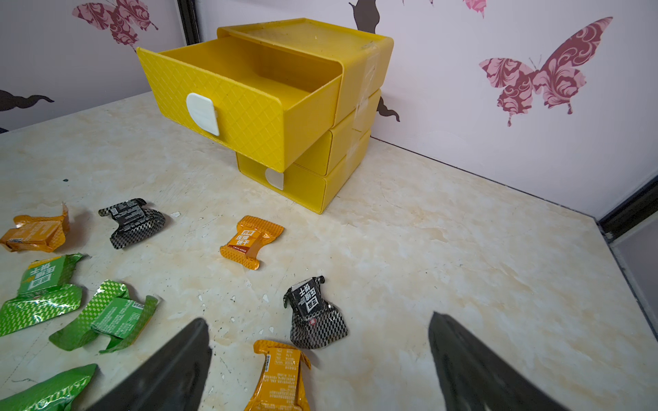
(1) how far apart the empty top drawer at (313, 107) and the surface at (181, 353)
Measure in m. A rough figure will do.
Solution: 0.20 meters
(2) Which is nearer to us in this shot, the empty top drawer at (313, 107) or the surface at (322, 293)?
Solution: The empty top drawer at (313, 107)
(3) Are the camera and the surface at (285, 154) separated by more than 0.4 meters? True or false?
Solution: False
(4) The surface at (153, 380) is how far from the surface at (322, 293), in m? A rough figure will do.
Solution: 0.26 meters
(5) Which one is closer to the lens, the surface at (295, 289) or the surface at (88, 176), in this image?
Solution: The surface at (295, 289)
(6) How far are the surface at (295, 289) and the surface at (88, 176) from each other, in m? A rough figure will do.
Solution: 0.42 meters
